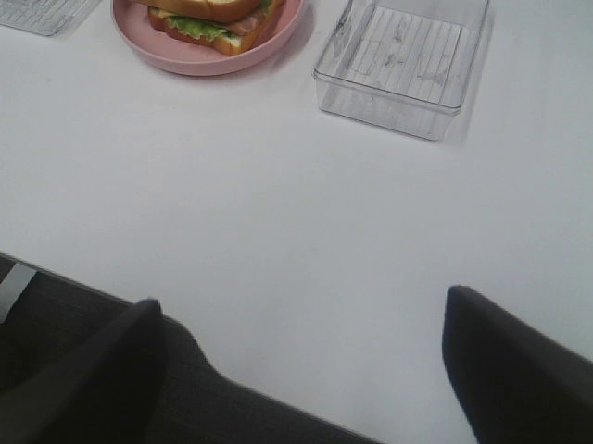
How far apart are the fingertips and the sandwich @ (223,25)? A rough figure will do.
41 centimetres
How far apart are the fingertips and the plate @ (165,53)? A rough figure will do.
43 centimetres
